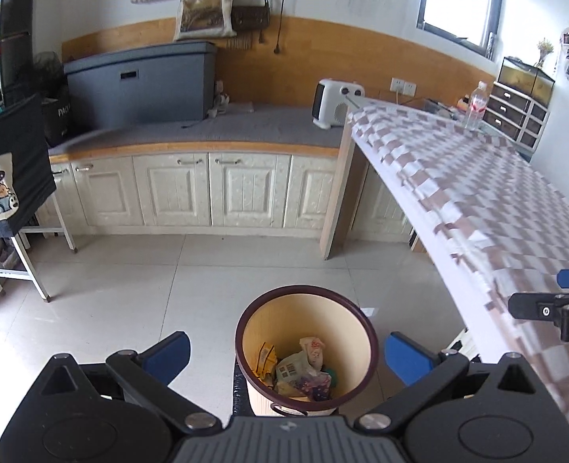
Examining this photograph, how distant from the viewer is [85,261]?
121.6 cm

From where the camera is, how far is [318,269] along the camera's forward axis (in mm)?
1328

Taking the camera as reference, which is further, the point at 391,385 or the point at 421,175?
the point at 391,385

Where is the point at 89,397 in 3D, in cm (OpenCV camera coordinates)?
(-5.2, 4.1, 5.6)

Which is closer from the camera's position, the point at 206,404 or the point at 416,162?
the point at 416,162

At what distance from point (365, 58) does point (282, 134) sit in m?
0.789

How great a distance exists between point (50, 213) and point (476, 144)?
193.8cm

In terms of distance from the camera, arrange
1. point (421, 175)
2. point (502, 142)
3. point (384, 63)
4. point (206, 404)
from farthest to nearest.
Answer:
point (384, 63) → point (502, 142) → point (206, 404) → point (421, 175)

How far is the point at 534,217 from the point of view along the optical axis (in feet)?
1.459

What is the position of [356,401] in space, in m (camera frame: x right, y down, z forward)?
(0.240, 0.554, 0.838)

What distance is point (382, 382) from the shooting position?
898 millimetres

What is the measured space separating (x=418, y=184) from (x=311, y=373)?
410mm

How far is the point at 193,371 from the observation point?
2.862 ft

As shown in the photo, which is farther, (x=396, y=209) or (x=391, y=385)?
(x=396, y=209)

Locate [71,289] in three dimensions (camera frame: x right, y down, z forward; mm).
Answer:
(-971, 231, 1073)

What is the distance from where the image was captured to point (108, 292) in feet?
3.589

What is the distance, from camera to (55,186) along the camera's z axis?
104.5 cm

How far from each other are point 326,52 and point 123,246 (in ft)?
4.883

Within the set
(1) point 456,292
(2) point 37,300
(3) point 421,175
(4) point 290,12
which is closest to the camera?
(1) point 456,292

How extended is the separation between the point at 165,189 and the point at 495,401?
1.370 m

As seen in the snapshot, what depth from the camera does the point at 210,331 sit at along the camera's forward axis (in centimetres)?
101.4

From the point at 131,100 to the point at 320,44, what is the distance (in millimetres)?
1021

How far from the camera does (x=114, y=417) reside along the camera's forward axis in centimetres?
5.1
